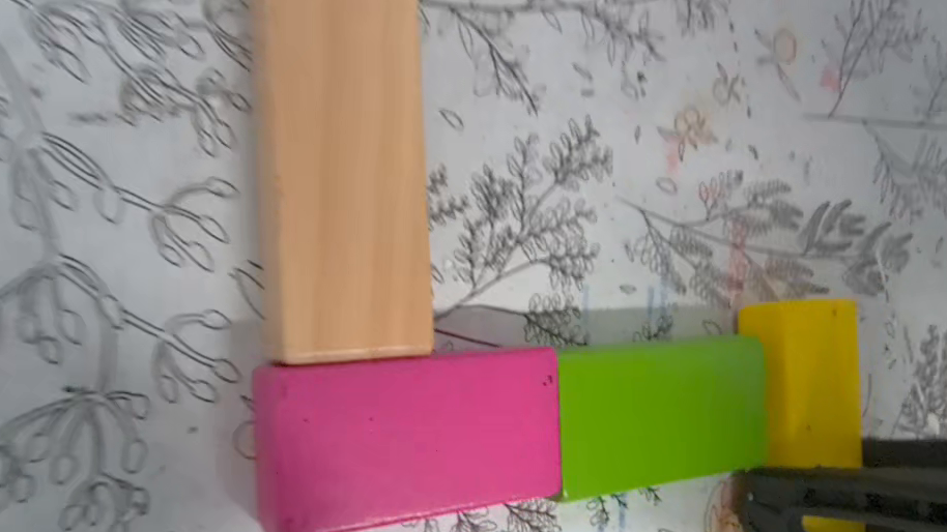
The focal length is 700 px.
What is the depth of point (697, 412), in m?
0.159
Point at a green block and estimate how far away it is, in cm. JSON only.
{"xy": [660, 405], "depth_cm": 15.5}
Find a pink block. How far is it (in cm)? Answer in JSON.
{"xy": [431, 435], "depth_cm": 13.1}
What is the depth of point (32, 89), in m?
0.117
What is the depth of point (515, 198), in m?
0.156
